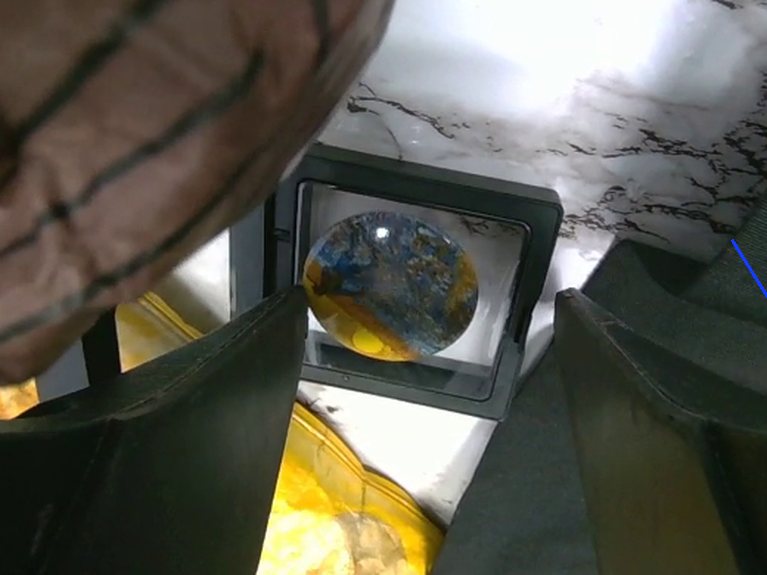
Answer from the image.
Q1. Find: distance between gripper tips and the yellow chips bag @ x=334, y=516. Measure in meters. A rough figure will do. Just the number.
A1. 0.07

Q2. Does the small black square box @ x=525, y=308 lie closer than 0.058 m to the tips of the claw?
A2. Yes

